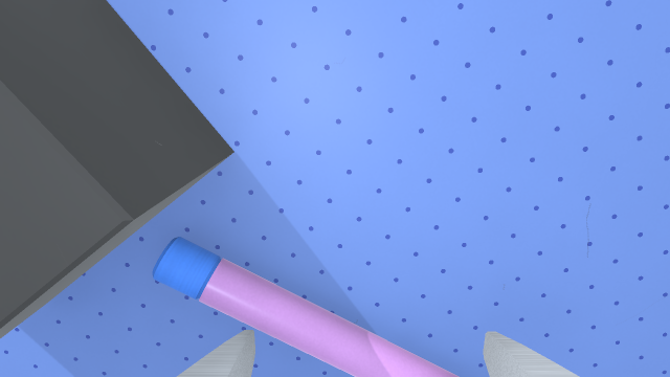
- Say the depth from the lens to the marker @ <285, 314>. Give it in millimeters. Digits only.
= 110
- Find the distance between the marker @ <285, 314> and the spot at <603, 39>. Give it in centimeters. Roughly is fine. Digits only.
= 11
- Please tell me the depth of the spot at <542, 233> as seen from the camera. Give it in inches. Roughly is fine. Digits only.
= 5
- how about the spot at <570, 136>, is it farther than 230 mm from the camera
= No
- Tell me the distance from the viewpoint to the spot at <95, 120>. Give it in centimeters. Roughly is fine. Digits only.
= 6
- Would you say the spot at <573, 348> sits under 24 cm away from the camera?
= Yes
